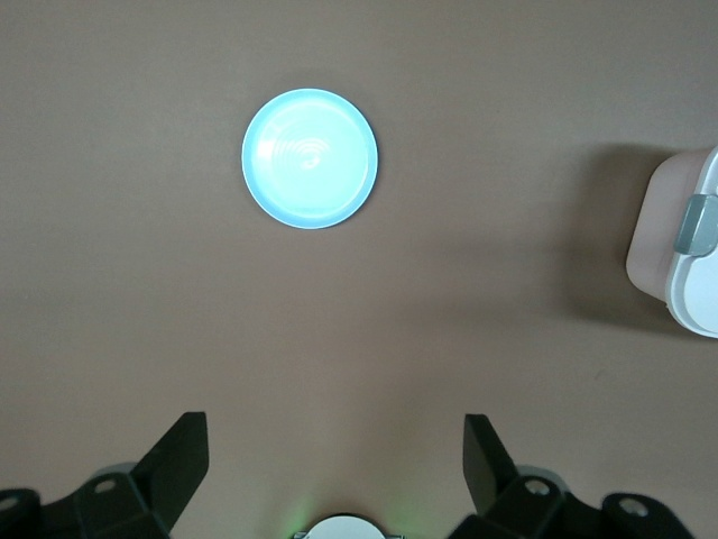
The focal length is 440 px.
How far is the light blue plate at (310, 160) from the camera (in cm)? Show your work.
Physical size ≈ 18.5 cm
Edges: (309, 89), (309, 228)
Apparent size = 228 - 89 = 139 px
Distance = focal length * physical size / apparent size = 440 * 18.5 / 139 = 58.6 cm
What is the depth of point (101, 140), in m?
0.61
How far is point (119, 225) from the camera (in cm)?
63.0
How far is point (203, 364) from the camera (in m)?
0.67
